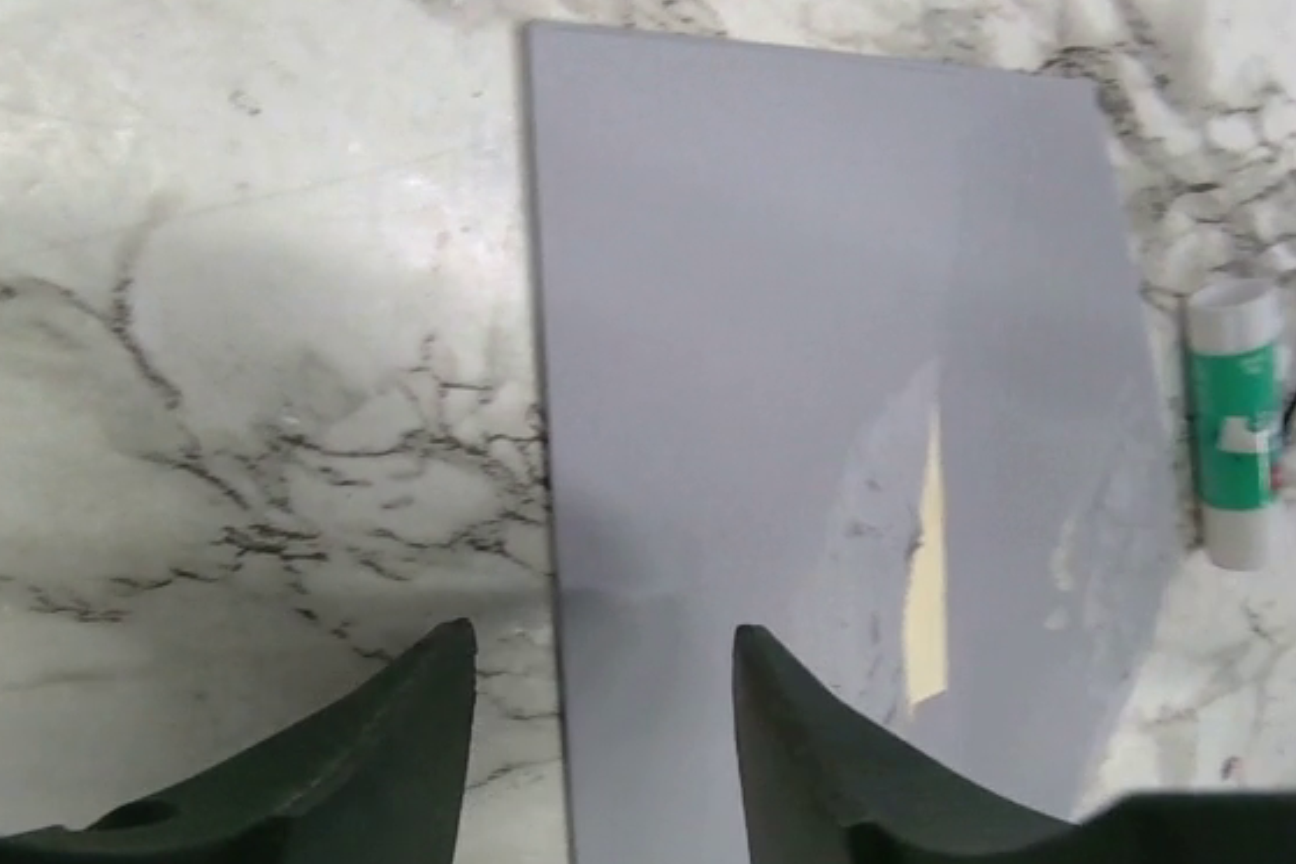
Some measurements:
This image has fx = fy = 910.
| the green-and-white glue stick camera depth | 22.6 centimeters |
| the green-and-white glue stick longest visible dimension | 8.2 centimeters |
